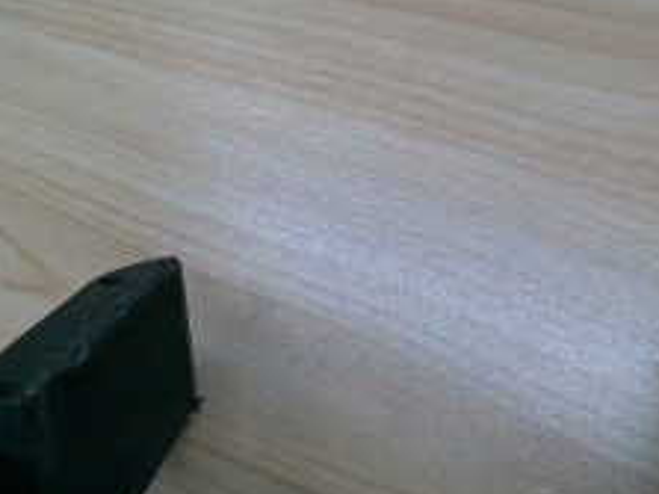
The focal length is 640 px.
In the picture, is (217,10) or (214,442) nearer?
(214,442)

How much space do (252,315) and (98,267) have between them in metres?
0.029

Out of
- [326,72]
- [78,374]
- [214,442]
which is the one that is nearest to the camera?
[78,374]

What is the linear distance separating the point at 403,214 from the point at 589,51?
5.4cm

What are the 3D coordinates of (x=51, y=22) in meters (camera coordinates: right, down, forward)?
(-0.058, -0.047, 0.145)

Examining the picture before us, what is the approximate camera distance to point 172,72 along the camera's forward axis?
0.441ft

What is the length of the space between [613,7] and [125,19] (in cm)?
10.3

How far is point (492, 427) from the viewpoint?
0.093m

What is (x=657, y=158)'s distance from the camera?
0.113 metres

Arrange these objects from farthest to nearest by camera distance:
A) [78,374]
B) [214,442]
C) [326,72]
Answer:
1. [326,72]
2. [214,442]
3. [78,374]

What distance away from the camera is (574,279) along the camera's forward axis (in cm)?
10.3

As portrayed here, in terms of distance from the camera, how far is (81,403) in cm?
6.7

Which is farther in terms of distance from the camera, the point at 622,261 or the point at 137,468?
the point at 622,261

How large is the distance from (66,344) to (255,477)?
0.039 meters

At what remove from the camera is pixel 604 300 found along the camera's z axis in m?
0.101

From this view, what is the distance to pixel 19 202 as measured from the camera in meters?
0.123

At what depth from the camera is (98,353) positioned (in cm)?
7.0

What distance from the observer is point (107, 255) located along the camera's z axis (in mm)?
116

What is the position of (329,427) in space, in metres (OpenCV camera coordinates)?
(0.000, 0.027, 0.096)

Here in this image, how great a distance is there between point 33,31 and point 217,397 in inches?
3.62

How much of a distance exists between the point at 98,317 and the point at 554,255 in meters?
0.071

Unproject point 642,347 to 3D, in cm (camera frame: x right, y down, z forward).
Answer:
(5.0, 1.6, 9.6)

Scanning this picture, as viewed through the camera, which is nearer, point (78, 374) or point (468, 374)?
point (78, 374)
